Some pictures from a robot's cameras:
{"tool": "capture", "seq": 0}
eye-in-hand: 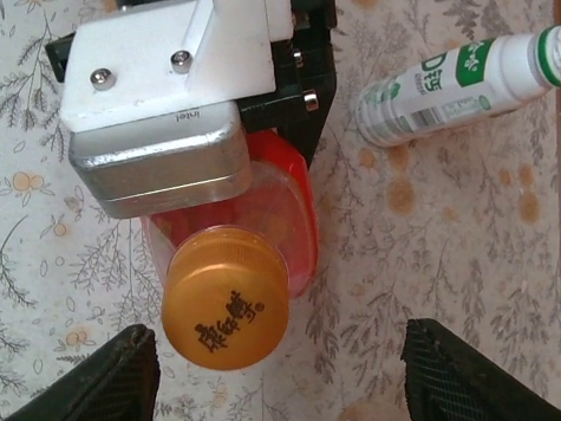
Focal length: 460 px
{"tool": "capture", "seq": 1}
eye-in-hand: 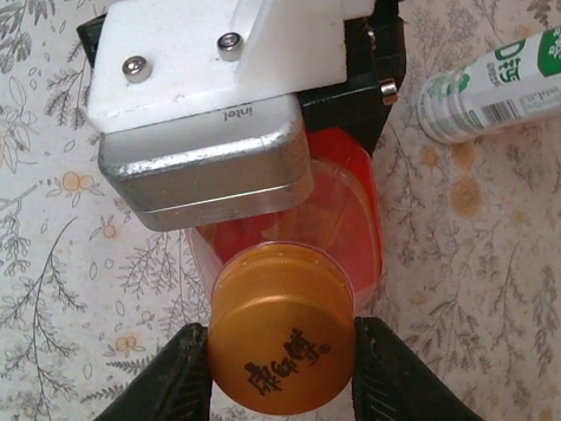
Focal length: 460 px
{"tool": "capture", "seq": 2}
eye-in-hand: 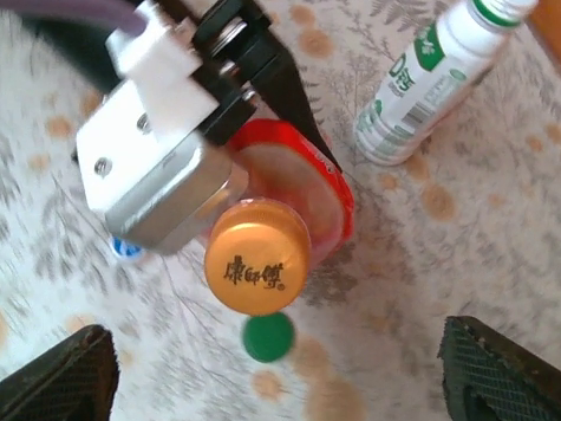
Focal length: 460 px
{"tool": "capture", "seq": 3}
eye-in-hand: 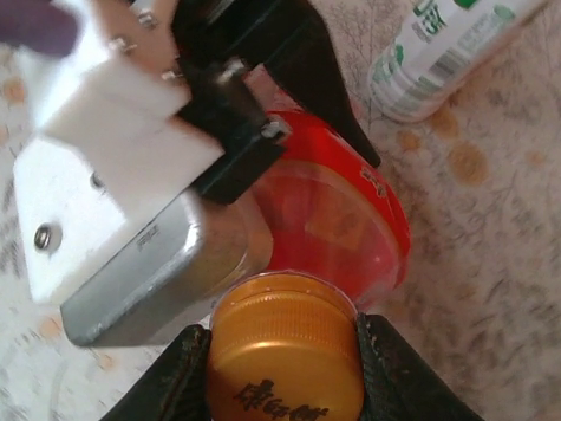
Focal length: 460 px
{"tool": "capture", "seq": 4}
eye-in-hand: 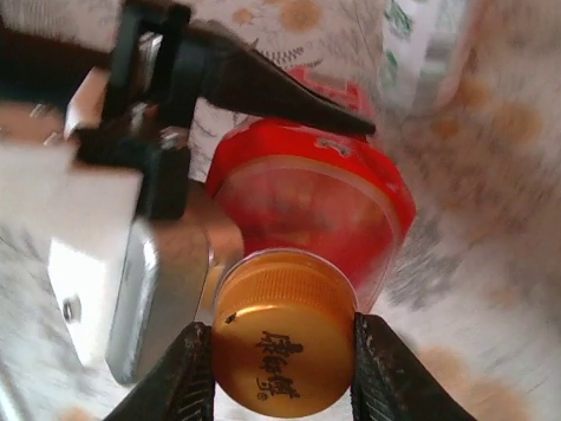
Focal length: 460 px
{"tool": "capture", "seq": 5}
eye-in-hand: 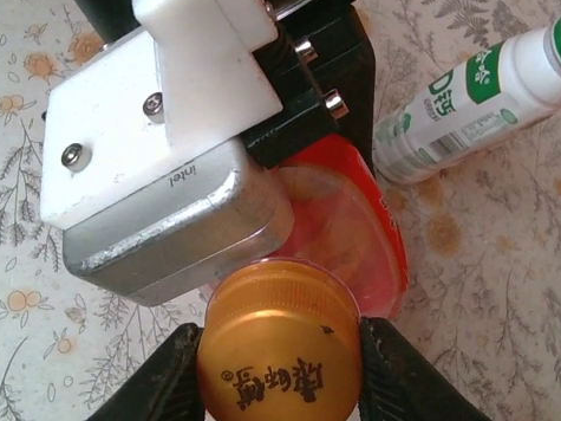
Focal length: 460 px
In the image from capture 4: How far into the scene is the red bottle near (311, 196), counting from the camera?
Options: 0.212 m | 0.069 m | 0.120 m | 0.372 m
0.120 m
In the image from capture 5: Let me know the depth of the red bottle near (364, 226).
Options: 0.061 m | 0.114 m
0.114 m
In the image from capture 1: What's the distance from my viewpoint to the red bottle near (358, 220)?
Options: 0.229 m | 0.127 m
0.127 m
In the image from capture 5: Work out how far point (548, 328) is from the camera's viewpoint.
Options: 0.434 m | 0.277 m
0.434 m
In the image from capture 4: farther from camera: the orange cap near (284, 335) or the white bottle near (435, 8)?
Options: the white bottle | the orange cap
the white bottle
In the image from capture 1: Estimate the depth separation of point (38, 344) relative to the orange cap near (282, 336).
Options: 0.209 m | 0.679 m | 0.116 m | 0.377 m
0.209 m
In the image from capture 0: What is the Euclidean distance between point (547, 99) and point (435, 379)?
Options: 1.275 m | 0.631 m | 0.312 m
0.631 m
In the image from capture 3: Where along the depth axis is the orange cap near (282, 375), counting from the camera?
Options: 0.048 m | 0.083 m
0.083 m
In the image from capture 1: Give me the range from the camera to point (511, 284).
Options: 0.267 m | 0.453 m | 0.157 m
0.453 m
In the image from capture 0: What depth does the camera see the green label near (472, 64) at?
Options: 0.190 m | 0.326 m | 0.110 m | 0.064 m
0.326 m
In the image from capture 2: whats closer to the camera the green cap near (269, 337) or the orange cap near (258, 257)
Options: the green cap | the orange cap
the orange cap
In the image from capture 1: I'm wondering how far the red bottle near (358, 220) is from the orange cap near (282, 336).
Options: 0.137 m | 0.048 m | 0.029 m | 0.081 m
0.048 m
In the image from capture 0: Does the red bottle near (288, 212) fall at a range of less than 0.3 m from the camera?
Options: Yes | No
Yes
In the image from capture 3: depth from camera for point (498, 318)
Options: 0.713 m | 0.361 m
0.361 m
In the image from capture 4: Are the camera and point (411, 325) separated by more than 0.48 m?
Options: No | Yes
No
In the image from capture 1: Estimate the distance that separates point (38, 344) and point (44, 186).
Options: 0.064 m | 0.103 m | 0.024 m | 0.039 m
0.103 m
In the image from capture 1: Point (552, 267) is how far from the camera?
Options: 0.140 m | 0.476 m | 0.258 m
0.476 m
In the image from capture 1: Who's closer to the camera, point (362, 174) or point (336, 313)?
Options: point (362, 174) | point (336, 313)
point (336, 313)
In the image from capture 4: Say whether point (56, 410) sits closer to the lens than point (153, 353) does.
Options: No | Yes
No
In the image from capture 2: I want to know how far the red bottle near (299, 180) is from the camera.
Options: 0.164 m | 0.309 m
0.164 m
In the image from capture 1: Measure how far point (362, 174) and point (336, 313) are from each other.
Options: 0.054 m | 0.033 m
0.054 m
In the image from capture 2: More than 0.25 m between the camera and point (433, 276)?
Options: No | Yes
Yes
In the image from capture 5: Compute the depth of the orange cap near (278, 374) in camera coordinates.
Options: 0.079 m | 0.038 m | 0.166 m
0.079 m
